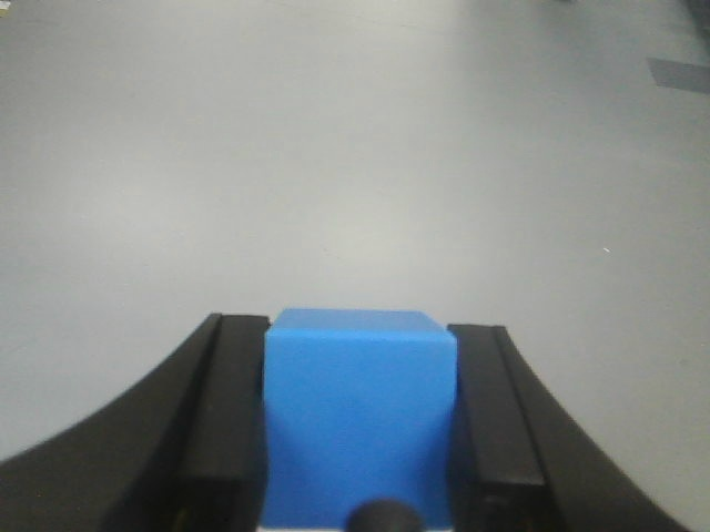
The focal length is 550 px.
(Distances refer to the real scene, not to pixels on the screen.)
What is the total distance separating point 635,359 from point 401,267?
0.543 metres

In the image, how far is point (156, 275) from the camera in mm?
1158

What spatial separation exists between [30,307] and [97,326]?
13.6 cm

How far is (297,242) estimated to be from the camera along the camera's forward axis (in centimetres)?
125.1

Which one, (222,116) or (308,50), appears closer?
(222,116)

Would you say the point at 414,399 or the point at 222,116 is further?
the point at 222,116

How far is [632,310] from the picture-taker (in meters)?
1.265

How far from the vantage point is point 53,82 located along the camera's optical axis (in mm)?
1392

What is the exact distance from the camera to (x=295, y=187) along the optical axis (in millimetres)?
1330

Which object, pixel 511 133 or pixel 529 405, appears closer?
pixel 529 405

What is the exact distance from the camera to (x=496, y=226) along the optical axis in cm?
135.1

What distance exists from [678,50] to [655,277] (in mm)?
972

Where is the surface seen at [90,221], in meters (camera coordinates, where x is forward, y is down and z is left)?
(1.204, -0.047, 0.550)

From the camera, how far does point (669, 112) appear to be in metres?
1.661

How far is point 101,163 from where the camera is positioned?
1286 mm

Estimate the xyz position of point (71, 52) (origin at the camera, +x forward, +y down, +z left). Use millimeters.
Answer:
(1455, -503, 714)

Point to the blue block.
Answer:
(359, 427)

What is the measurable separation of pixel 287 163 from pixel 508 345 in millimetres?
1288
